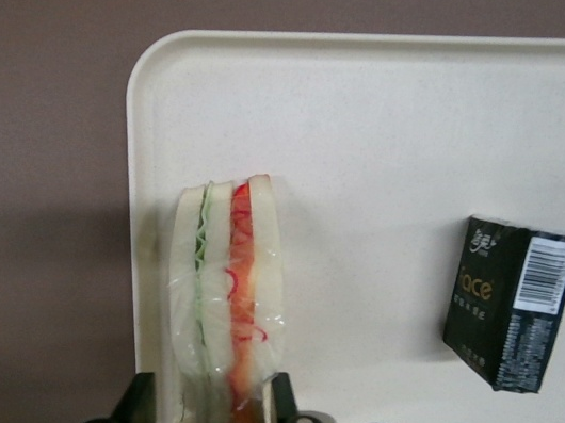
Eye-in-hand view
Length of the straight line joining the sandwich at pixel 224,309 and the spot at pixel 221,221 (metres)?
0.047m
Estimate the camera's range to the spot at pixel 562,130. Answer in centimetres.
23.3cm
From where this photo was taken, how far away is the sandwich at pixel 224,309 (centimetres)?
16.9cm
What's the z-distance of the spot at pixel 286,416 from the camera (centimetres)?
12.0cm
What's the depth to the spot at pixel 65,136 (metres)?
0.217m
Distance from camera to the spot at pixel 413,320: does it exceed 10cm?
Yes
